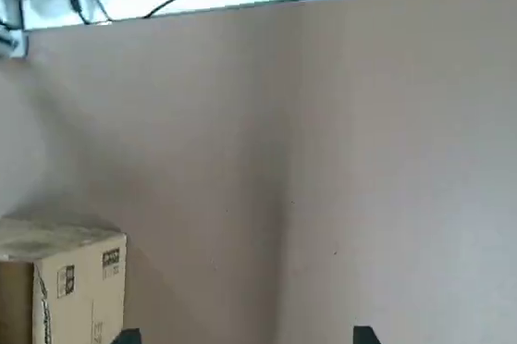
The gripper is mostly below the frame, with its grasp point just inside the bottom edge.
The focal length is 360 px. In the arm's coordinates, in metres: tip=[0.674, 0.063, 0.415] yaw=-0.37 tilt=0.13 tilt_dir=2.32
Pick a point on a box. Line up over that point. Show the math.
Box: at (50, 280)
Where the gripper would land: (295, 223)
Error right in the picture: about -0.275 m
Error up in the picture: about -0.047 m
Picture right, in the arm's axes = (cos(yaw), sin(yaw)) = (cos(-0.37), sin(-0.37)) = (0.932, -0.362)
Picture up, in the arm's axes = (-sin(yaw), cos(yaw)) = (0.362, 0.932)
Move = error right * picture right + error up * picture up = -0.275 * (0.932, -0.362) + (-0.047) * (0.362, 0.932) = (-0.273, 0.056) m
New position = tip + move = (0.674, 0.063) + (-0.273, 0.056) = (0.401, 0.119) m
Distance to move = sqrt((-0.273)^2 + 0.056^2) = 0.279 m
Lined up before the move (within 0.02 m)? 0.279 >= 0.02, so no
